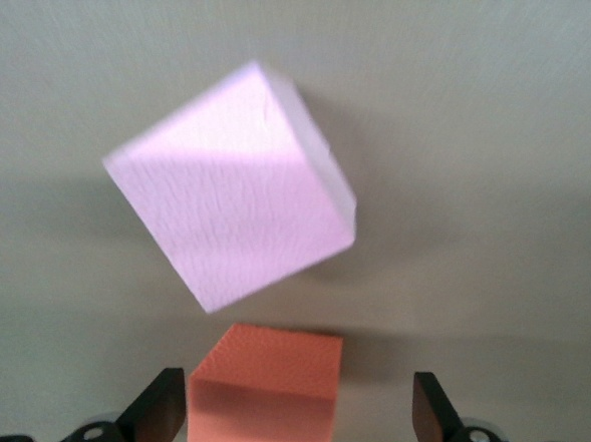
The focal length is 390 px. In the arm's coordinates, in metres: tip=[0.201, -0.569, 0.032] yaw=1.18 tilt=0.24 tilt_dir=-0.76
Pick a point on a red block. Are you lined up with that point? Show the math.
Red block: at (267, 400)
Going straight down, the gripper lands at: (299, 391)
Error right in the picture ≈ -0.010 m
Error up in the picture ≈ 0.008 m (as if seen from straight overhead; perspective puts the point's pixel below the landing spot)
Picture right, in the arm's axes = (cos(yaw), sin(yaw)) = (cos(1.18), sin(1.18)) = (0.381, 0.925)
Picture up, in the arm's axes = (-sin(yaw), cos(yaw)) = (-0.925, 0.381)
Move = error right × picture right + error up × picture up = -0.010 × (0.381, 0.925) + 0.008 × (-0.925, 0.381) = (-0.011, -0.006) m
Goal = tip + move = (0.201, -0.569) + (-0.011, -0.006) = (0.190, -0.575) m
Length of the move = √((-0.011)² + (-0.006)²) = 0.013 m
Lined up (within 0.02 m)? 0.013 < 0.02, so yes
